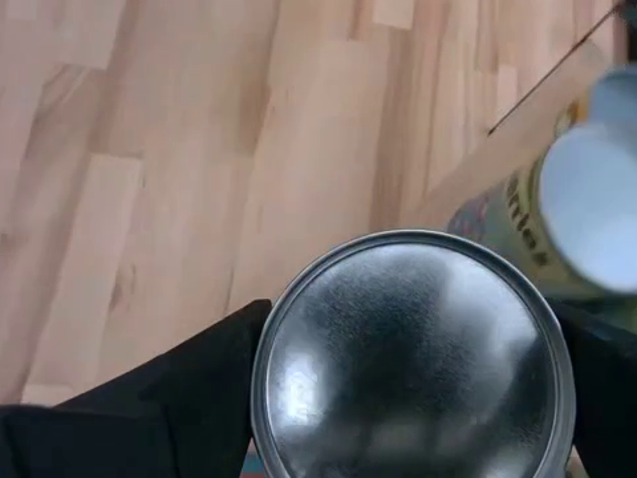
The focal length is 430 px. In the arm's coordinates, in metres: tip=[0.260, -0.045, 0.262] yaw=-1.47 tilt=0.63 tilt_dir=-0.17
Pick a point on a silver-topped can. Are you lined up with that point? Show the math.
Silver-topped can: pixel (413, 357)
Spot straight below the gripper: (410, 316)
Offset right in the image ≈ 0.000 m
Offset up in the image ≈ -0.010 m
Image right, in the arm's axes = (cos(yaw), sin(yaw)) = (cos(-1.47), sin(-1.47)) = (0.101, -0.995)
Image up, in the arm's axes = (-sin(yaw), cos(yaw)) = (0.995, 0.101)
Move = offset right × image right + offset up × image up = 0.000 × (0.101, -0.995) + (-0.010) × (0.995, 0.101) = (-0.010, -0.001) m
Goal = tip + move = (0.260, -0.045) + (-0.010, -0.001) = (0.250, -0.046) m
Distance to move = √((-0.010)² + (-0.001)²) = 0.010 m
Lined up (within 0.02 m)? 0.010 < 0.02, so yes
